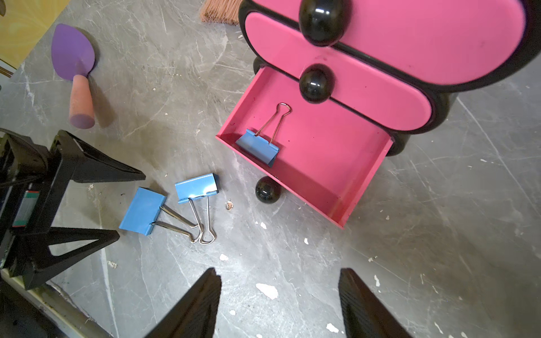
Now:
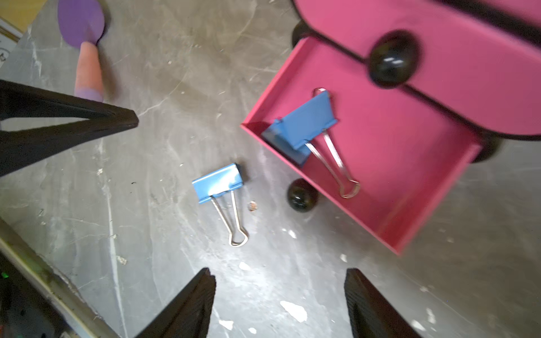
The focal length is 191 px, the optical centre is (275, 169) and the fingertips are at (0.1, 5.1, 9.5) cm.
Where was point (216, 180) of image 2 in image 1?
[196, 185]
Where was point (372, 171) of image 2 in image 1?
[323, 167]
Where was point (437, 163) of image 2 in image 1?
[369, 157]
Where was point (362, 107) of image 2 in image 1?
[313, 117]
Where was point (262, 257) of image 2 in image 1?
[238, 248]
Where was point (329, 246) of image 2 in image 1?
[294, 233]
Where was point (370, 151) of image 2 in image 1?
[320, 151]
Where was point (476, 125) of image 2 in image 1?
[384, 126]
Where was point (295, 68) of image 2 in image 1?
[259, 89]
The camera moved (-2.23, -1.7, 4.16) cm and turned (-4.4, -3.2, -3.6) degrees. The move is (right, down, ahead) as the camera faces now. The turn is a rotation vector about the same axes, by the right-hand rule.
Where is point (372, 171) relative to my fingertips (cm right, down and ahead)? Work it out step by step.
In image 1: (323, 167)
Lens distortion: small
Without the rotation = (323, 167) rotated by (4.4, 3.2, 3.6) degrees = (335, 156)
Parallax in x = 335 - 372 = -37 px
Pixels from centre = 335 - 275 = 60 px
Depth = (focal length * move right - pixels from centre * move ahead) / parallax = (191 * (-2.23) - 60 * 4.16) / (-37) = (-425.93 - 249.6) / (-37) = -675.53 / (-37) = 18.3 cm
Right of the camera = (x - centre x) * depth / focal length = (372 - 275) * 18.3 / 191 = 9.3 cm
Down from the camera = (y - centre y) * depth / focal length = (171 - 169) * 18.3 / 191 = 0.2 cm
From the fingertips = (right, down, depth) - fingertips = (9.3, 0.2, 18.3) - (0.1, 5.1, 9.5) = (9.2, -4.9, 8.8) cm
Between the fingers? no
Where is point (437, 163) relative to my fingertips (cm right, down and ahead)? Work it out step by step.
In image 1: (369, 157)
Lens distortion: small
Without the rotation = (369, 157) rotated by (4.4, 3.2, 3.6) degrees = (384, 148)
Parallax in x = 384 - 437 = -53 px
Pixels from centre = 384 - 275 = 109 px
Depth = (focal length * move right - pixels from centre * move ahead) / parallax = (191 * (-2.23) - 109 * 4.16) / (-53) = (-425.93 - 453.44) / (-53) = -879.37 / (-53) = 16.6 cm
Right of the camera = (x - centre x) * depth / focal length = (437 - 275) * 16.6 / 191 = 14.1 cm
Down from the camera = (y - centre y) * depth / focal length = (163 - 169) * 16.6 / 191 = -0.5 cm
From the fingertips = (right, down, depth) - fingertips = (14.1, -0.5, 16.6) - (0.1, 5.1, 9.5) = (14.0, -5.6, 7.1) cm
Between the fingers? no
